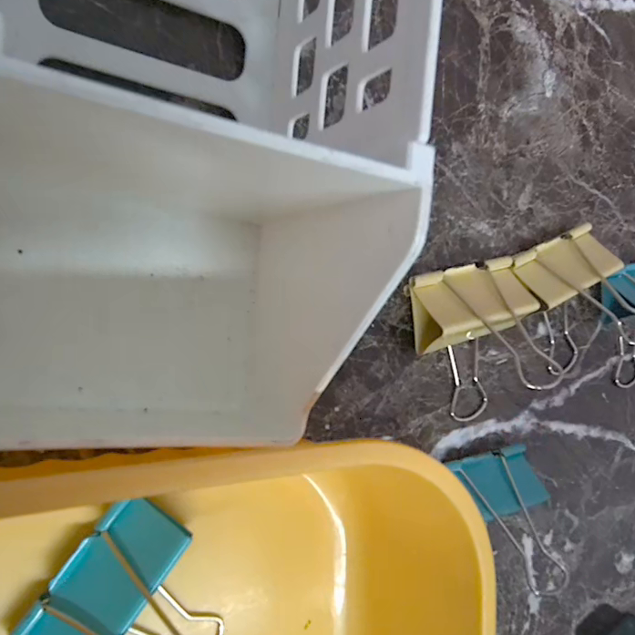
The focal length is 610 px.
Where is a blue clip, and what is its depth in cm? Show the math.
Position in the image: (96, 595)
Opposite edges: (60, 569), (132, 623)
Apparent size = sqrt((132 - 60)**2 + (623 - 569)**2) = 90 px
Physical size ~ 2.6 cm
Depth = focal length * physical size / apparent size = 610 * 2.6 / 90 = 17.6 cm
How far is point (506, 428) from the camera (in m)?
0.270
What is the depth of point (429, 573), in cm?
19.6
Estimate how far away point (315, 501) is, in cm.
21.9
